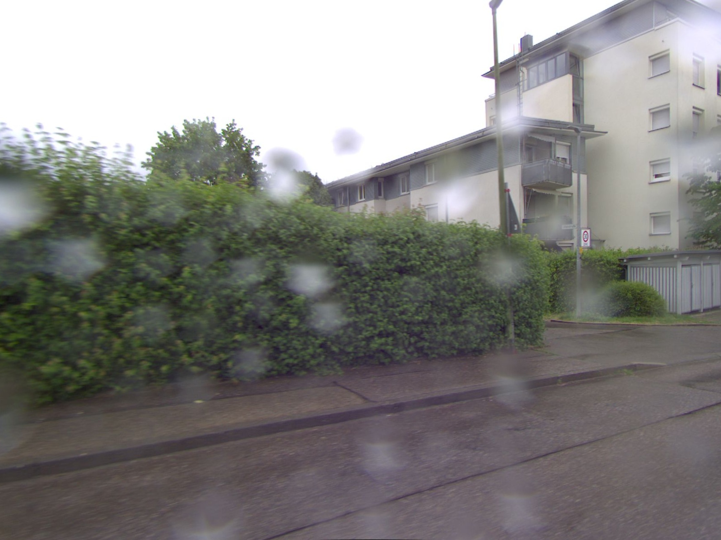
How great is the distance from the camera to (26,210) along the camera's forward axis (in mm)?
4518

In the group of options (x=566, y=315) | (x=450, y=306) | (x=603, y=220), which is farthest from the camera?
(x=603, y=220)

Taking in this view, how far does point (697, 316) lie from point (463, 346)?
1085 centimetres

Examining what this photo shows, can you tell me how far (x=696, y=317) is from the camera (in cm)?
1299

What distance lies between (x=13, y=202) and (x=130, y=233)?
3.49 ft

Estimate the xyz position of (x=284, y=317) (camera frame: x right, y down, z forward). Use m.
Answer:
(-1.00, 0.61, 5.88)

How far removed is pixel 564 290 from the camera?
17242mm

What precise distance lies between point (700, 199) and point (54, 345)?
24.5 metres

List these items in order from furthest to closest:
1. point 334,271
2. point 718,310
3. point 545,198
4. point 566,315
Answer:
1. point 545,198
2. point 718,310
3. point 566,315
4. point 334,271

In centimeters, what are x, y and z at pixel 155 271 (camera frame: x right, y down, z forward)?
(-233, 1, 514)

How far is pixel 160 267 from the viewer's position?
5190 mm

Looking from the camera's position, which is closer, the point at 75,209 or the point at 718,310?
the point at 75,209

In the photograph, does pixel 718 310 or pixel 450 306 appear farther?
pixel 718 310

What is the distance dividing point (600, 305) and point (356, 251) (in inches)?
469

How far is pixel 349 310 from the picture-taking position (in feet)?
21.1

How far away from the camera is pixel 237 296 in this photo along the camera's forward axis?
557 cm

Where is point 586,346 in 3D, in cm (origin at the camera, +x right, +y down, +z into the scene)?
(461, 150, 889)

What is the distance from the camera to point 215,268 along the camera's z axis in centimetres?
540

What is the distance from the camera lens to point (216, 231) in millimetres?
5454

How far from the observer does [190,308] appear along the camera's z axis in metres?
5.34

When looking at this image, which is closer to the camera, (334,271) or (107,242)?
(107,242)

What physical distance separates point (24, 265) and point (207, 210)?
1.86 metres

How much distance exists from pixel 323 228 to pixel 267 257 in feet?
2.85
